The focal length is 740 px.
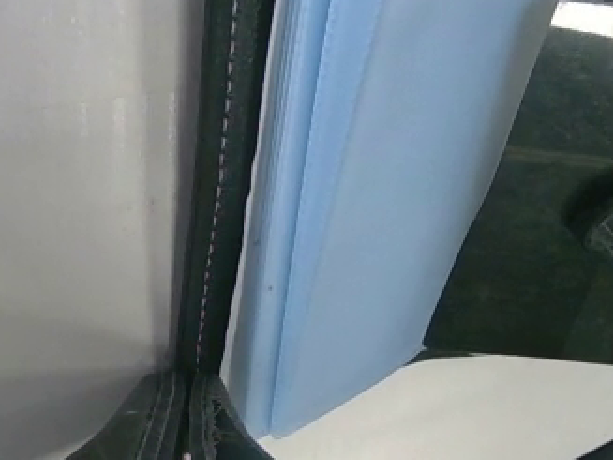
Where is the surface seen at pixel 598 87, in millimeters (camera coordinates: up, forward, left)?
(28, 157, -58)

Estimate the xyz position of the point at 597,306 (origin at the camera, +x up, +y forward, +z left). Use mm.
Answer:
(-19, 182, -68)

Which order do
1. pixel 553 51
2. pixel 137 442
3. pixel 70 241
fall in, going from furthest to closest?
pixel 553 51 → pixel 70 241 → pixel 137 442

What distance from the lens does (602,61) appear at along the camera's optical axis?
15.5cm

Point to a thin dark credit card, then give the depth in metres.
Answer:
(600, 164), 0.165 metres

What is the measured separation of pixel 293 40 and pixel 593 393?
20.9 cm

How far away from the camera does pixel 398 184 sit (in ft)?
0.466

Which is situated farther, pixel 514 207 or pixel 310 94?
pixel 514 207

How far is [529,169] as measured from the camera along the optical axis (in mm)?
163

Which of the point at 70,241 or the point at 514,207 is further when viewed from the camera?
the point at 514,207

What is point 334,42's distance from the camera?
0.380 ft

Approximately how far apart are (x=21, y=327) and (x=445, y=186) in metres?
0.086

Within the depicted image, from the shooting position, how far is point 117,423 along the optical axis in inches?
4.08

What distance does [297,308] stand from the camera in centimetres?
13.9

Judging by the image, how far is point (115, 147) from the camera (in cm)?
11.6

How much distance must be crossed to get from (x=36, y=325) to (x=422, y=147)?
77 mm

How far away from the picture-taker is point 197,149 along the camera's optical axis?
0.400 ft
